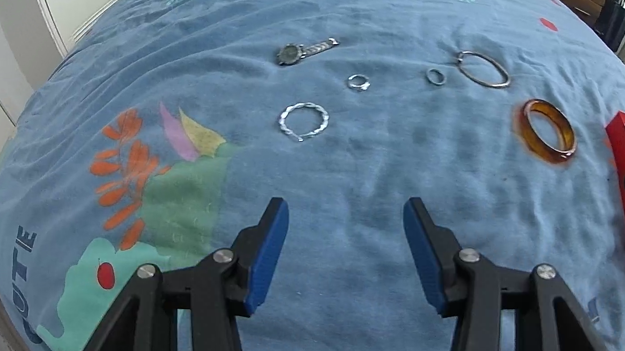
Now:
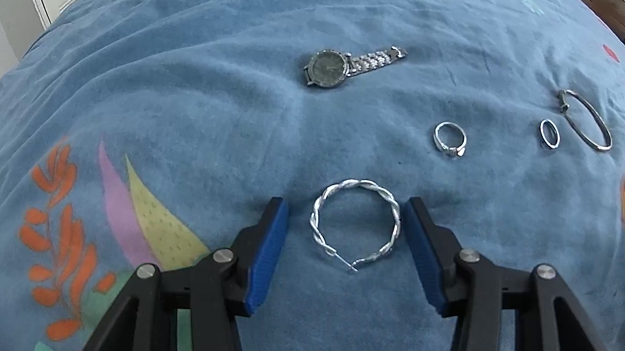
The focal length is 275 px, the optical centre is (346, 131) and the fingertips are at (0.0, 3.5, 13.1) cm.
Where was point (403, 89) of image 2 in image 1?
[331, 60]
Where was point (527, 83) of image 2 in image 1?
[426, 49]
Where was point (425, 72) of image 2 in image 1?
[347, 50]
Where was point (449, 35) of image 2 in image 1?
[370, 27]
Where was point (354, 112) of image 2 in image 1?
[303, 73]
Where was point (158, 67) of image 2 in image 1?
[192, 61]
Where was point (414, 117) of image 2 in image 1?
[337, 73]
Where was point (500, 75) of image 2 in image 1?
[401, 46]
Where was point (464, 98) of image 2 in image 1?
[368, 60]
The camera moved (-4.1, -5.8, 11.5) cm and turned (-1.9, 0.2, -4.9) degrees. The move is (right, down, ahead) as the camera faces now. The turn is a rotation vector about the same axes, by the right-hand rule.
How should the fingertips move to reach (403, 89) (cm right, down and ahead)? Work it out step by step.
Same point in image 1: (331, 60)
Lens distortion: small
With the camera's turn undone = (331, 60) rotated by (1.9, -0.2, 4.9) degrees = (336, 49)
Shift in x = 336 - 403 = -67 px
Pixels from centre = 336 - 346 = -10 px
Depth = (focal length * move right - pixels from centre * move ahead) / shift = (275 * (-4.1) - (-10) * 11.5) / (-67) = (-1127.5 - (-115)) / (-67) = -1012.5 / (-67) = 15.1 cm
Right of the camera = (x - centre x) * depth / focal length = (403 - 346) * 15.1 / 275 = 3.1 cm
Down from the camera = (y - centre y) * depth / focal length = (89 - 131) * 15.1 / 275 = -2.3 cm
From the fingertips = (right, down, depth) - fingertips = (3.1, -2.3, 15.1) - (0.0, 3.5, 13.1) = (3.1, -5.8, 2.0) cm
Between the fingers? no
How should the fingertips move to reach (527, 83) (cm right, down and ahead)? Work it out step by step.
Same point in image 1: (426, 49)
Lens distortion: too large to triangulate
Depth ≈ 17.5 cm
Right of the camera ≈ 13.8 cm
Down from the camera ≈ -3.7 cm
From the fingertips = (right, down, depth) - fingertips = (13.8, -3.7, 17.5) - (0.0, 3.5, 13.1) = (13.8, -7.2, 4.4) cm
Between the fingers? no
